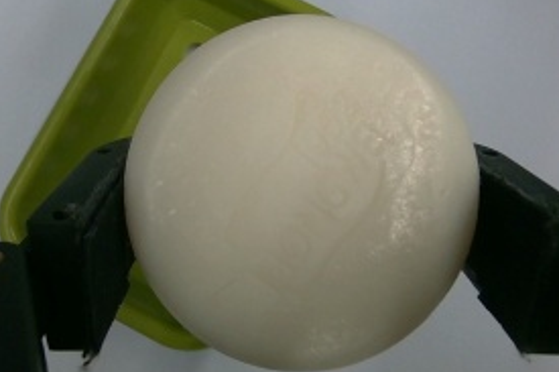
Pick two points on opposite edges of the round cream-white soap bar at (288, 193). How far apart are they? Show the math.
Actual size: about 6.1 cm
Edges: (127, 193), (476, 193)
Size in the image = 476 - 127 = 349 px
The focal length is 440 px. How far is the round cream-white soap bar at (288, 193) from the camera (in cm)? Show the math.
Depth = focal length * actual size / size in the image = 440 * 6.1 / 349 = 7.7 cm
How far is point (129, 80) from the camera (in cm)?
17.9
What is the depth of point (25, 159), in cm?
15.1
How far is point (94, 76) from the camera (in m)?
0.161
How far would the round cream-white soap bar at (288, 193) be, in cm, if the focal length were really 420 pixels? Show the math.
Depth = focal length * actual size / size in the image = 420 * 6.1 / 349 = 7.3 cm
